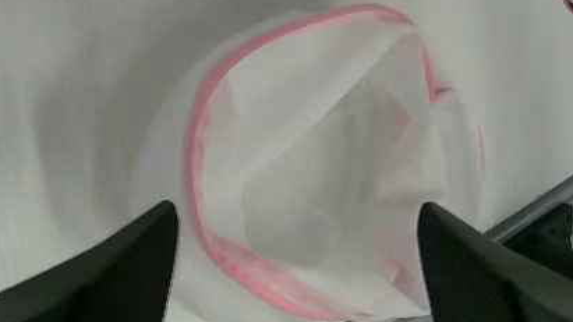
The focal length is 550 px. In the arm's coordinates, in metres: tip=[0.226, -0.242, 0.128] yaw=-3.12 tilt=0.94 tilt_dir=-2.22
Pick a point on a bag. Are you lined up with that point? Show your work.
Bag: at (293, 273)
Going straight down, the gripper lands at: (111, 150)
Offset right in the picture ~ 0.039 m
Offset up in the picture ~ -0.043 m
Picture right, in the arm's axes = (cos(yaw), sin(yaw)) = (cos(-3.12), sin(-3.12)) = (-1.000, -0.022)
Picture up, in the arm's axes = (-sin(yaw), cos(yaw)) = (0.022, -1.000)
Move = offset right * picture right + offset up * picture up = 0.039 * (-1.000, -0.022) + (-0.043) * (0.022, -1.000) = (-0.040, 0.042) m
New position = tip + move = (0.226, -0.242) + (-0.040, 0.042) = (0.186, -0.200) m
Length of the move = sqrt((-0.040)**2 + 0.042**2) = 0.058 m
Lined up (within 0.02 m)? 0.058 >= 0.02, so no
